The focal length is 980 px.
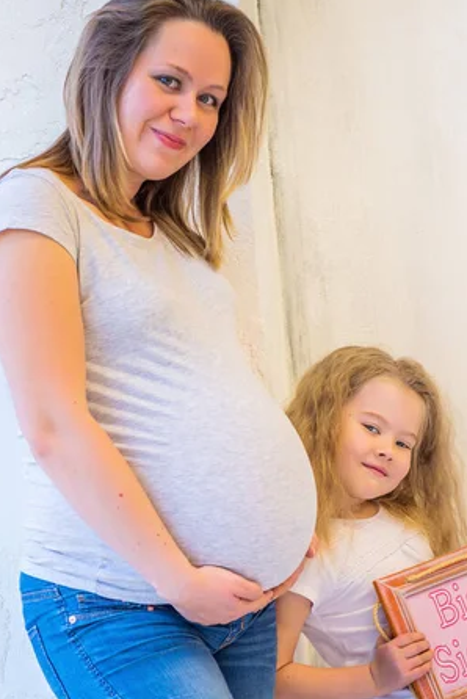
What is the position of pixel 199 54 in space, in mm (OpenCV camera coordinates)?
(-46, -399, 1307)

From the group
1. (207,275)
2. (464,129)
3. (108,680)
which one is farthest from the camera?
(464,129)

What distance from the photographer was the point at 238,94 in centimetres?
142

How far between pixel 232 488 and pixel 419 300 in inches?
41.4

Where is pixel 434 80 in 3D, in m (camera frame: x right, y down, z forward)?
(0.45, -0.60, 2.14)

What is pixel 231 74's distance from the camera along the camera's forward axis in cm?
142

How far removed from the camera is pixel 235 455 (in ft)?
4.01

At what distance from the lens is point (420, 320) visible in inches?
84.2

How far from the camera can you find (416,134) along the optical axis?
2.15 metres

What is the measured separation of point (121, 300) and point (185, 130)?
267 mm

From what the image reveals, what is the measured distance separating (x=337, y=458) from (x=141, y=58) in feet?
2.53

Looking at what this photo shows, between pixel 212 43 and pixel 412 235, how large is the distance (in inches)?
36.7

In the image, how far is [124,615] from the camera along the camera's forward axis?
1155 millimetres

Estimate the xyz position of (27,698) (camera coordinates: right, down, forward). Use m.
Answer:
(-0.34, 0.58, 1.68)

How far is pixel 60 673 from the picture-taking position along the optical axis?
1.16 meters

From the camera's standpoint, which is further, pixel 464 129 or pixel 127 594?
pixel 464 129

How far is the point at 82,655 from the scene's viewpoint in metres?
1.14

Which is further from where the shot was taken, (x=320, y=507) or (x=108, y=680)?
(x=320, y=507)

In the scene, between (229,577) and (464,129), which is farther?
(464,129)

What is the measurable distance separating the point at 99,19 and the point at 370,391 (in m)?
0.79

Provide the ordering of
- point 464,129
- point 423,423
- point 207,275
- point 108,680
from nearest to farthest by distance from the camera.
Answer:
point 108,680 → point 207,275 → point 423,423 → point 464,129

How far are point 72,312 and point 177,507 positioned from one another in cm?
27

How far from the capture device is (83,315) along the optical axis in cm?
119
